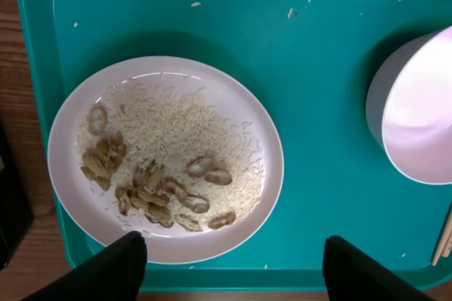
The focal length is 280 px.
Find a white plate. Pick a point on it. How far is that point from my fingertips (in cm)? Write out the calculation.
Where the fingertips would meet: pixel (232, 246), depth ≈ 9.5 cm
White plate: pixel (177, 247), depth ≈ 26.3 cm
Forward = object depth − fingertip depth = 26.3 − 9.5 = 16.8 cm
Right of the fingertips ≈ -5.5 cm
Down from the fingertips ≈ 6.0 cm
Distance = √(forward² + right² + down²) = √(16.8² + (-5.5)² + 6.0²) = 18.7 cm
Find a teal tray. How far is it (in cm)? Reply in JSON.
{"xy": [306, 59], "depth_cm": 21.6}
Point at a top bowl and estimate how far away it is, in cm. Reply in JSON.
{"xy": [436, 104], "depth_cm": 23.4}
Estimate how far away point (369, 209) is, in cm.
27.8
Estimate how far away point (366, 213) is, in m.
0.28
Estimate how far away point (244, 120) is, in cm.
22.6
